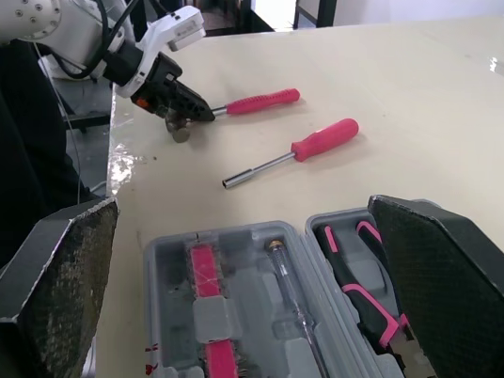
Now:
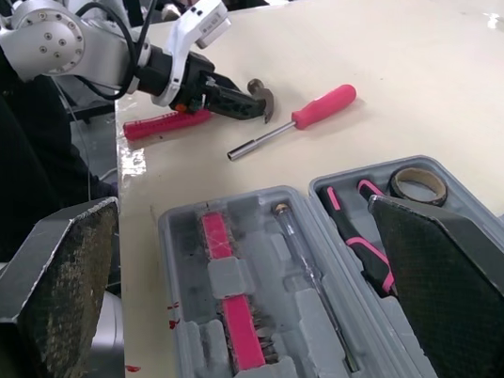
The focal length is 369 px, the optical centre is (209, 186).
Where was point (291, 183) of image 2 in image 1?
[287, 219]
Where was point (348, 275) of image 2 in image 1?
[343, 326]
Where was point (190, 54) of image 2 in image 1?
moved
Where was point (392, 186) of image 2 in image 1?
hidden
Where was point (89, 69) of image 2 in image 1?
moved
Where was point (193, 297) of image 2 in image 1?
[174, 338]
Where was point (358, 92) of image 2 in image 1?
[361, 127]
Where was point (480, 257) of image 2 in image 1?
on the gripper
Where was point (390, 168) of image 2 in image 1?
hidden
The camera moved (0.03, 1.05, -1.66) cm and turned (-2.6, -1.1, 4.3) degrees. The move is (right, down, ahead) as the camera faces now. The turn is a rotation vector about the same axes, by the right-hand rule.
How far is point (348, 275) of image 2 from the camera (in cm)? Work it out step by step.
Match in image 1: (343, 326)
Lens distortion: small
With the camera's turn undone = (343, 326) rotated by (2.6, 1.1, -4.3) degrees = (358, 298)
Parallax in y = 298 - 275 = 23 px
Pixels from centre = 298 - 186 = 112 px
Depth = (focal length · move down - pixels from centre · move ahead) / parallax = (369 · 1.05 - 112 · (-1.66)) / 23 = (387.45 - (-185.92)) / 23 = 573.37 / 23 = 24.9 cm
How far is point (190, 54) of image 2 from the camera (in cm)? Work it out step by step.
Match in image 1: it moved, so can't triangulate
Depth by eye ≈ 37.7 cm
